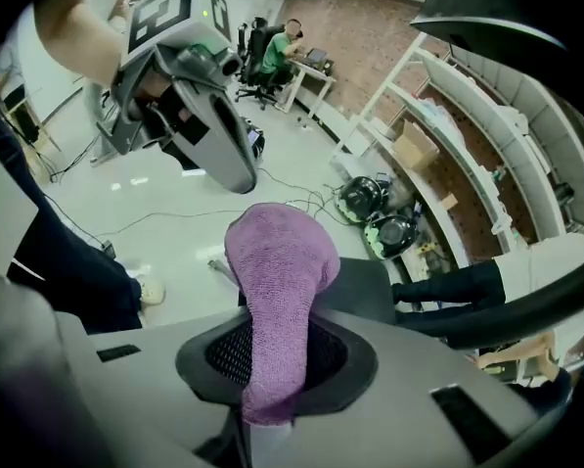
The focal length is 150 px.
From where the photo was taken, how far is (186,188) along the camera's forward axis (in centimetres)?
76.8

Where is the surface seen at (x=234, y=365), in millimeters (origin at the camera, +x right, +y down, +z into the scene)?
(-32, 77, 66)

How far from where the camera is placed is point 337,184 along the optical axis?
57.75 inches

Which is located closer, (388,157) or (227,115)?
(227,115)

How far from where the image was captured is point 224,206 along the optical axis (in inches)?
32.91

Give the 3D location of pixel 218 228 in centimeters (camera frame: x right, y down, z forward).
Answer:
(-40.6, -2.9, 76.4)

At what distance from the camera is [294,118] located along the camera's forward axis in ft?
6.235

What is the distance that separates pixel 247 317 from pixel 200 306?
689 millimetres

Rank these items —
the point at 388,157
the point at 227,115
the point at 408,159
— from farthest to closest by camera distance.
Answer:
the point at 388,157, the point at 408,159, the point at 227,115

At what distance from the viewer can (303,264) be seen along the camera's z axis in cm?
8.8

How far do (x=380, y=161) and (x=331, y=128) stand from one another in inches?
38.91

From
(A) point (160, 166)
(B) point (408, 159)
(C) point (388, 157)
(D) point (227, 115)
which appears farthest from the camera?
(C) point (388, 157)

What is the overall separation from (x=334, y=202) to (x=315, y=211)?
10.91 inches

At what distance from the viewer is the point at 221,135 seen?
9.1 cm

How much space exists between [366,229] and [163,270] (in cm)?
139.6

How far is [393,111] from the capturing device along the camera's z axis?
50.47 inches

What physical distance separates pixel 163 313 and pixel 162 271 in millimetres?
198

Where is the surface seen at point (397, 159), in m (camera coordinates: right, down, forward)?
(0.874, -0.604, 1.002)

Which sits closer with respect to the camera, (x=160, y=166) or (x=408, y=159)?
(x=160, y=166)

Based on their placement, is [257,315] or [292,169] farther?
[292,169]

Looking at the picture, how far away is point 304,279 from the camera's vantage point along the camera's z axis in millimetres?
84

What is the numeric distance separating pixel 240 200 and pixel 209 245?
35.2 centimetres

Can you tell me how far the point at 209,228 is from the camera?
2.438ft
